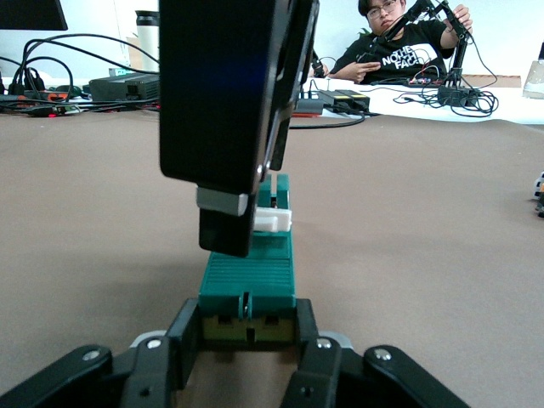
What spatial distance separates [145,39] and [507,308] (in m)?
0.976

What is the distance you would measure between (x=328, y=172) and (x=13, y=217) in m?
0.291

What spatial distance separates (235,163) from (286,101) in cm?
5.7

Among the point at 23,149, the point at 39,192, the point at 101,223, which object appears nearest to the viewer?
the point at 101,223

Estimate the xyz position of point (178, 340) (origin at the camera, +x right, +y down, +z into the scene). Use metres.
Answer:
(-0.036, 0.050, 0.122)

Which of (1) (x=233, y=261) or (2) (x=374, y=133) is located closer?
(1) (x=233, y=261)

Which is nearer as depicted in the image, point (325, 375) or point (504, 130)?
point (325, 375)

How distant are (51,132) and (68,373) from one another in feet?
1.718

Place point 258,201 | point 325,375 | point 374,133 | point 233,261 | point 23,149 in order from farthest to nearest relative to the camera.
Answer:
point 374,133 → point 23,149 → point 258,201 → point 233,261 → point 325,375

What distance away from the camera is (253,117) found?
98 millimetres

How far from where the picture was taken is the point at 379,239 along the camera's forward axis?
239mm

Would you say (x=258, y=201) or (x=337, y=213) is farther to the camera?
(x=337, y=213)

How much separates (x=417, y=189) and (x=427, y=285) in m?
0.153

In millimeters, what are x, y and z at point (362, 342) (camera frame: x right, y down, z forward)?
(42, 64, 156)

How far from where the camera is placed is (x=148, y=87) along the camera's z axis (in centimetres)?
68.2

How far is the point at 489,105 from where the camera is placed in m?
0.753

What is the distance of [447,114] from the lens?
2.265 ft

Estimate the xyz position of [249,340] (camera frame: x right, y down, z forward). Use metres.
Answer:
(-0.012, 0.061, 0.152)

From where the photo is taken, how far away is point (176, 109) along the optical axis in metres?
0.100

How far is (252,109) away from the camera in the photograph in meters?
0.097

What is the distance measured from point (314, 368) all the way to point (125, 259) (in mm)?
159

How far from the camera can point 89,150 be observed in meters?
0.420

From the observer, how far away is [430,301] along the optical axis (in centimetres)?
18.1
